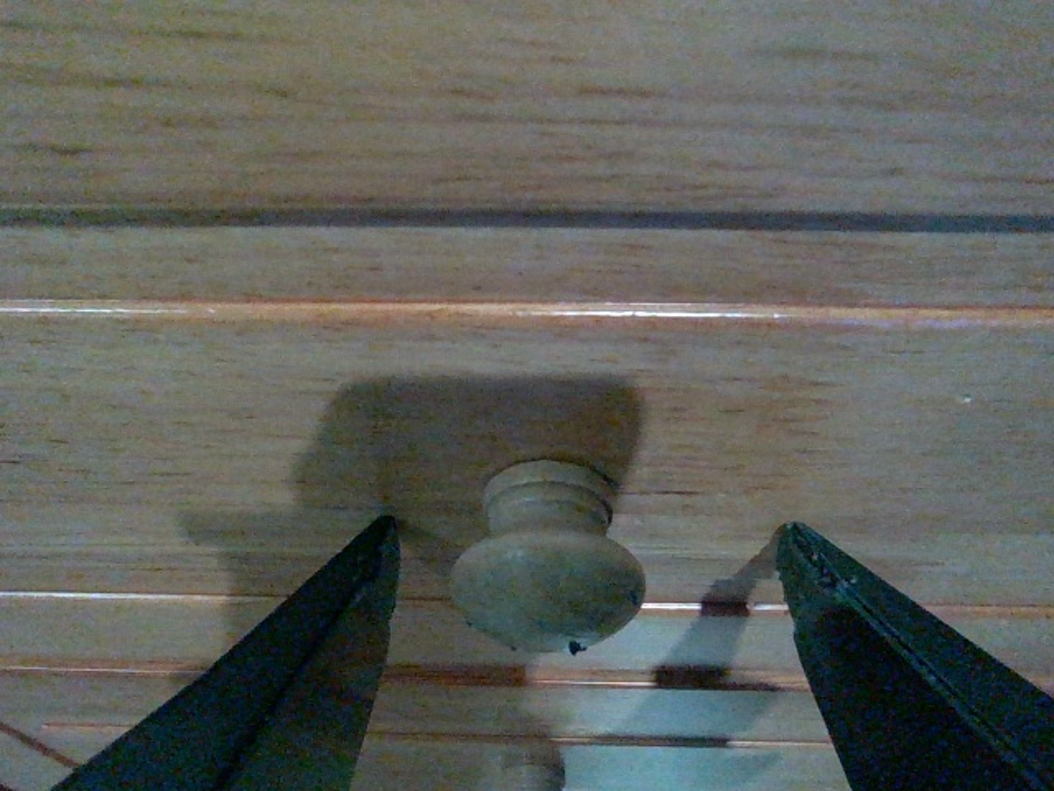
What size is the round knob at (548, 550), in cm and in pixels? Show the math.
Physical size ≈ 2.3 cm
Opposite edges: (548, 462), (548, 650)
Size in pixels = 650 − 462 = 188 px
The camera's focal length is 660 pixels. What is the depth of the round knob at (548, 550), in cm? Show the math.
Distance = focal length × physical size ÷ size in pixels = 660 × 2.3 ÷ 188 = 8.1 cm
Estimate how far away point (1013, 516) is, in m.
0.10
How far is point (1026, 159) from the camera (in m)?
0.06
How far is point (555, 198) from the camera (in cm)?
6.0
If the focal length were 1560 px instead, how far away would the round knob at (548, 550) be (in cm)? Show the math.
Distance = focal length × physical size ÷ size in pixels = 1560 × 2.3 ÷ 188 = 19.1 cm
